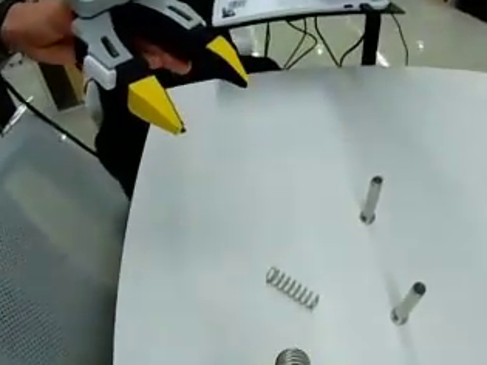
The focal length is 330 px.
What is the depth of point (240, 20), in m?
0.385
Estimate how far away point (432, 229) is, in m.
0.326
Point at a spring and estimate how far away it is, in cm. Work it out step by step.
Pixel: (282, 280)
Edge pixels: (267, 272), (316, 304)
Apparent size = sqrt((316 - 267)^2 + (304 - 272)^2) = 59 px
True size ≈ 5.3 cm
Distance from the camera = focal length * true size / apparent size = 330 * 5.3 / 59 = 29.6 cm
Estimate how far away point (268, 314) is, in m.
0.278
